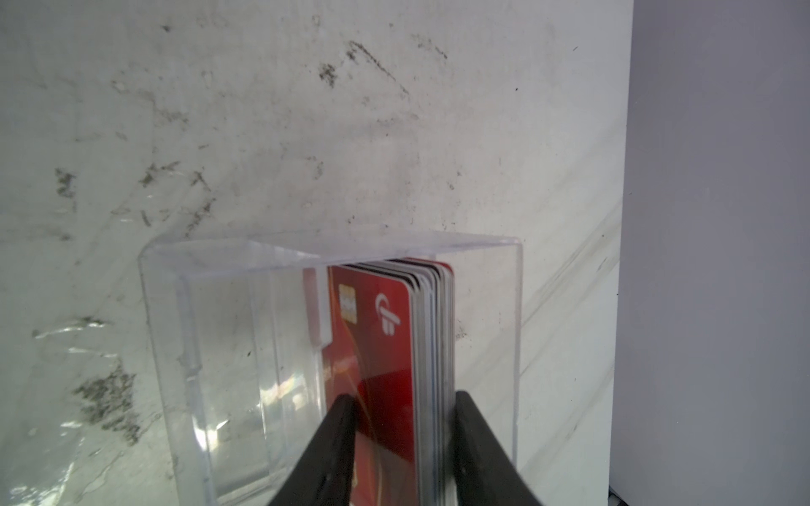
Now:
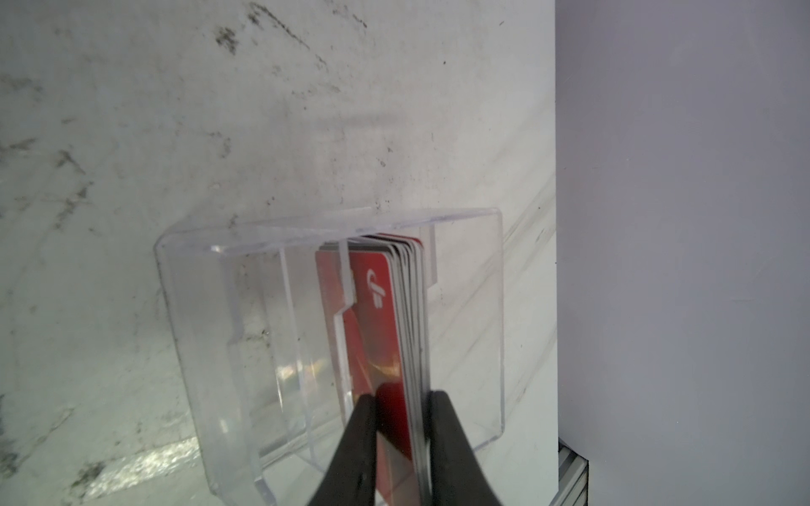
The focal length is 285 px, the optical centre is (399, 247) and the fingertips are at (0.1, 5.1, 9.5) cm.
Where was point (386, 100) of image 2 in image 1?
[459, 126]
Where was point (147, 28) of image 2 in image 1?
[268, 67]
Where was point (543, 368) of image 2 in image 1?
[596, 406]
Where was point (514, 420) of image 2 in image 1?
[561, 459]
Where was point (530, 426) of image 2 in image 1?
[579, 467]
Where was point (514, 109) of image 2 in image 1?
[583, 133]
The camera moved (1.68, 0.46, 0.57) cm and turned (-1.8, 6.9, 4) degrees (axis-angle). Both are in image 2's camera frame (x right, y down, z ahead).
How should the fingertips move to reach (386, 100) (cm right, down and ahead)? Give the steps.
In image 1: (459, 126)
Lens distortion: small
Corrected for the turn = (459, 126) rotated by (1.8, -6.9, -4) degrees = (416, 115)
Parallax in x = 416 - 386 = 30 px
Pixels from centre = 416 - 399 = 17 px
Depth = (focal length * move right - pixels from centre * move ahead) / parallax = (285 * 1.68 - 17 * 0.57) / 30 = (478.8 - 9.69) / 30 = 469.11 / 30 = 15.6 cm
Right of the camera: about -0.7 cm
Down from the camera: about -7.5 cm
Offset = (right, down, depth) - fingertips = (-0.7, -7.5, 15.6) - (0.1, 5.1, 9.5) = (-0.8, -12.6, 6.1) cm
Between the fingers? no
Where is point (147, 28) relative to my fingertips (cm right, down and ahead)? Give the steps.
In image 1: (268, 67)
Lens distortion: small
Corrected for the turn = (268, 67) rotated by (1.8, -6.9, -4) degrees = (206, 53)
Parallax in x = 206 - 147 = 59 px
Pixels from centre = 206 - 399 = -193 px
Depth = (focal length * move right - pixels from centre * move ahead) / parallax = (285 * 1.68 - (-193) * 0.57) / 59 = (478.8 - (-110.01)) / 59 = 588.81 / 59 = 10.0 cm
Right of the camera: about -8.9 cm
Down from the camera: about -7.2 cm
Offset = (right, down, depth) - fingertips = (-8.9, -7.2, 10.0) - (0.1, 5.1, 9.5) = (-9.0, -12.3, 0.5) cm
Between the fingers? no
